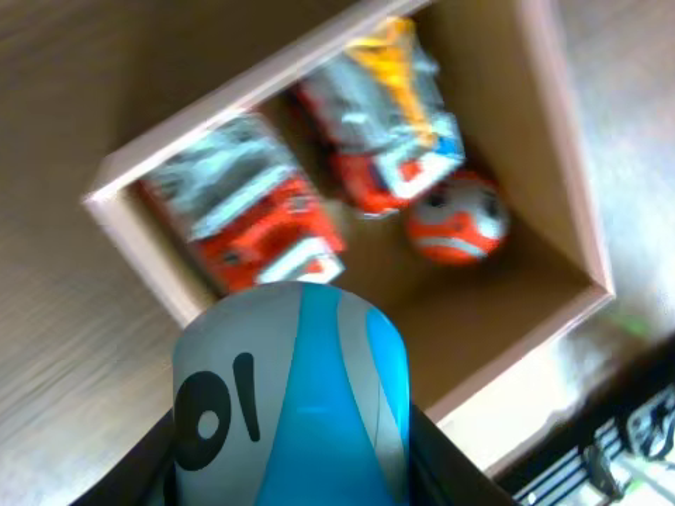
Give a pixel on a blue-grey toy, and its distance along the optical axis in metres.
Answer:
[290,367], 0.070 metres

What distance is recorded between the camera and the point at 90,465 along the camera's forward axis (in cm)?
28.0

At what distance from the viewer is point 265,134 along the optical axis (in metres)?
0.21

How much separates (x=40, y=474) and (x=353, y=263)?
9.44 inches

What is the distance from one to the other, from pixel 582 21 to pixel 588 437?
0.36m

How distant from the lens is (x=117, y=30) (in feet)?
0.71

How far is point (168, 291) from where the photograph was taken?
0.547 ft

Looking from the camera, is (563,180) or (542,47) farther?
(563,180)

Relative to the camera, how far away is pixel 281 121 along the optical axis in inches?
10.24

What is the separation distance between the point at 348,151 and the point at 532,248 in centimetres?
14.1

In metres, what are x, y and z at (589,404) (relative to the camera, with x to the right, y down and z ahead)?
(0.246, 0.148, 0.466)

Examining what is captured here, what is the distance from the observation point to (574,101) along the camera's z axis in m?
0.34

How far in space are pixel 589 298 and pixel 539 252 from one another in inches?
1.66

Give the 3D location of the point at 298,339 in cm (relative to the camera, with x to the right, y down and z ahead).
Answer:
(-0.6, 1.4, 7.3)

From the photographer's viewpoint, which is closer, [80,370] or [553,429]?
[80,370]

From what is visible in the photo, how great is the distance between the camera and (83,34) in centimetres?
21.2

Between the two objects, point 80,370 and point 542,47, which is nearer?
point 542,47

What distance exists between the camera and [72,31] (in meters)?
0.21
